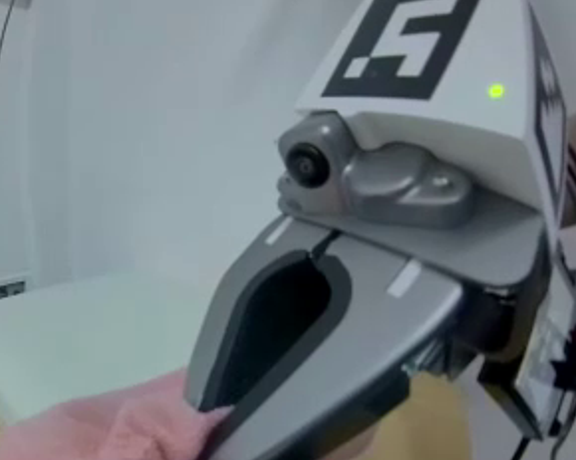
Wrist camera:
How far does the camera sit from the spot at (356, 367)? In centimetres, please. A rough figure will do.
about 10 cm
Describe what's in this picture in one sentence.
A grey and white robotic gripper with a black-and-white square marker and a small camera is at a soft pink cloth, with a pale surface and a plain light wall behind.
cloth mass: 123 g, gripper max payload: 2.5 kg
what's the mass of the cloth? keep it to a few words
123 g
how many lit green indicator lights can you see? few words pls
Just one
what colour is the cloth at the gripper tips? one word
Pink
